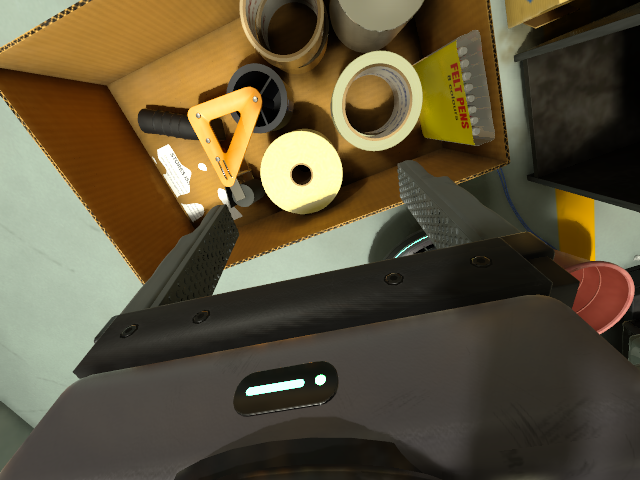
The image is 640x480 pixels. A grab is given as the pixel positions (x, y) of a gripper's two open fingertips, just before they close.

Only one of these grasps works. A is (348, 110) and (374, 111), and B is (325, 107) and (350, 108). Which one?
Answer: B

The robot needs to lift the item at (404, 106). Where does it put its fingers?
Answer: [[330, 70], [357, 101]]

